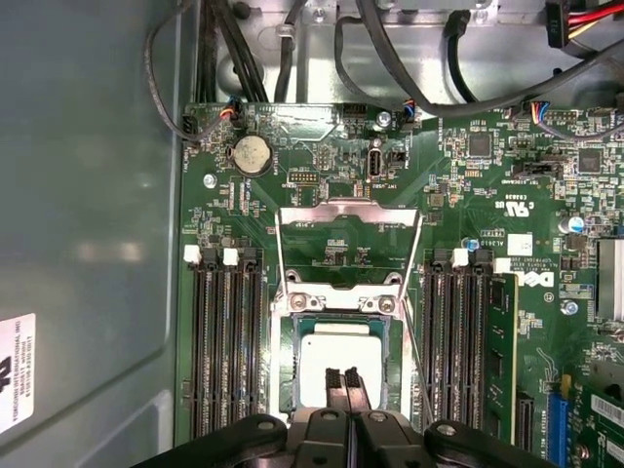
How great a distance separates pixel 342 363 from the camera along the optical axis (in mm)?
204

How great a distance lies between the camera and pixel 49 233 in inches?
4.66

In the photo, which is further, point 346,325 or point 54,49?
point 346,325

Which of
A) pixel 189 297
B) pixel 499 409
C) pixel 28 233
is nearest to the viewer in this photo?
pixel 28 233

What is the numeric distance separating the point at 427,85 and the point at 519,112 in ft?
0.174

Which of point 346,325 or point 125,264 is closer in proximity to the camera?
point 125,264

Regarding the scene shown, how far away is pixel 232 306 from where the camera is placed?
212 mm

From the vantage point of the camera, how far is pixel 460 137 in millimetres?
210

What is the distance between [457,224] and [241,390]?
0.491ft

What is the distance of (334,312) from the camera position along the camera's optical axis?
0.678ft

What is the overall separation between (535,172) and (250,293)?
166mm

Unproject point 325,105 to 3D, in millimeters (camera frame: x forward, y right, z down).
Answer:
(214, 8, -75)

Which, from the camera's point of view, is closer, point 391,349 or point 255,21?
point 391,349

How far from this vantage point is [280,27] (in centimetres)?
22.6

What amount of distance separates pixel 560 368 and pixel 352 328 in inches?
4.55

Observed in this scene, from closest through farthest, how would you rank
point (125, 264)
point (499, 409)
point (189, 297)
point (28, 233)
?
1. point (28, 233)
2. point (125, 264)
3. point (499, 409)
4. point (189, 297)

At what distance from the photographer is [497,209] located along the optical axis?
209mm

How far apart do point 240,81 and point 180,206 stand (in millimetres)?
82

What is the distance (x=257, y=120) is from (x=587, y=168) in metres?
0.181

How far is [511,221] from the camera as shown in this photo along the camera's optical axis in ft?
0.684

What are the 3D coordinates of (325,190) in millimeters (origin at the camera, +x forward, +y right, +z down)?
(213, 8, -28)

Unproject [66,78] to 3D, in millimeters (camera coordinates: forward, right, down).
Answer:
(125, -80, -53)

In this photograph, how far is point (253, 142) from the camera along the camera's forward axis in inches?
8.23
